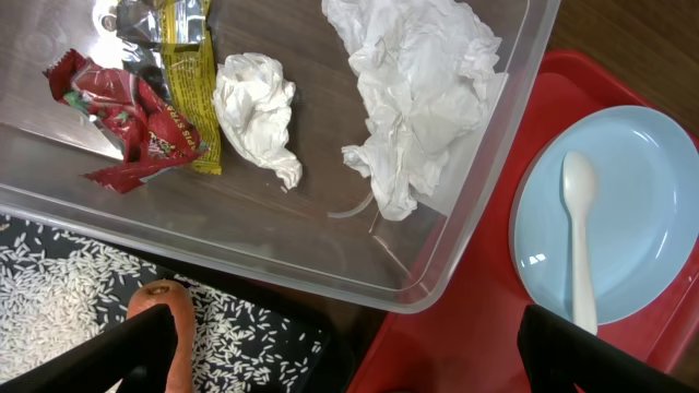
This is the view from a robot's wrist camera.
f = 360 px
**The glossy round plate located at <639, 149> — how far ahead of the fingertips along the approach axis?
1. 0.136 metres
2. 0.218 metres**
2

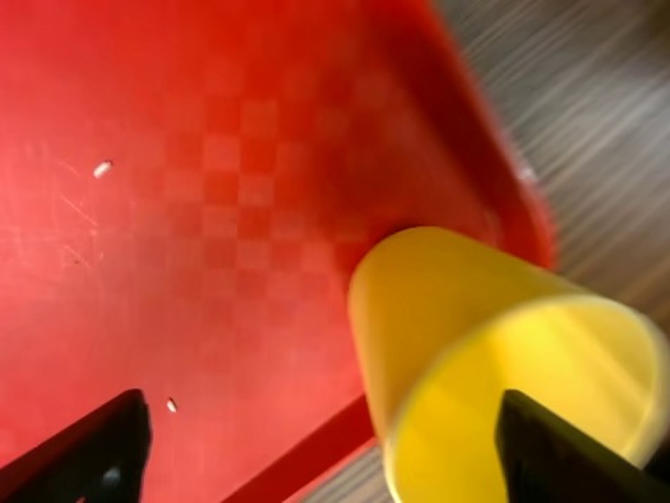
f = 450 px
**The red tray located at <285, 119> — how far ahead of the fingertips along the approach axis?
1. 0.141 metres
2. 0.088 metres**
2

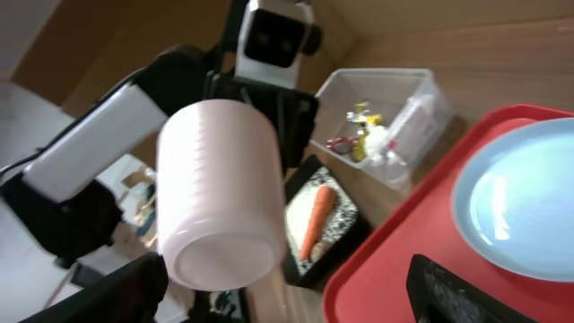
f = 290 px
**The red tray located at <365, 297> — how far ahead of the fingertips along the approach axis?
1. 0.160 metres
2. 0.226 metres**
2

